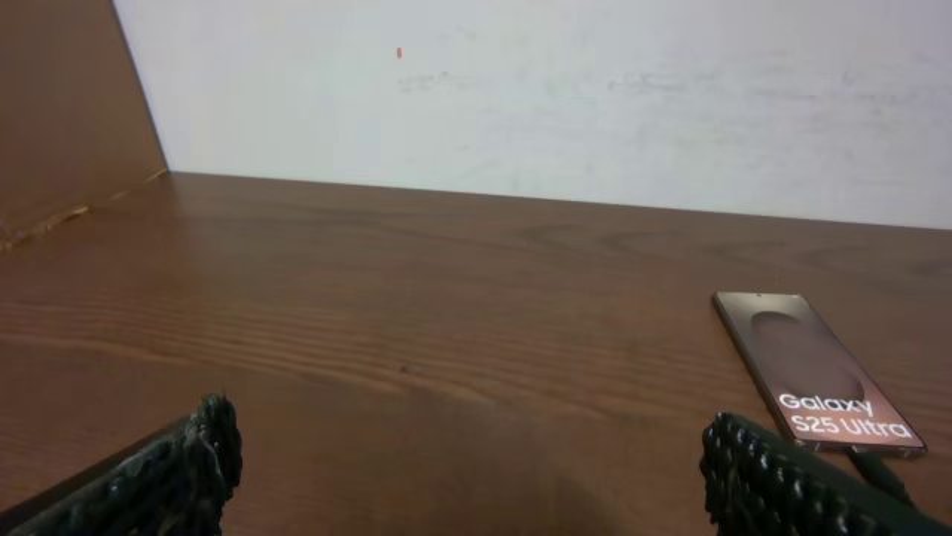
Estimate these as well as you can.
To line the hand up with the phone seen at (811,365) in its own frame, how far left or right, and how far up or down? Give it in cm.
Right by 23.8 cm, down by 14.2 cm.
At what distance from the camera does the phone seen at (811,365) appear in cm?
34.4 cm.
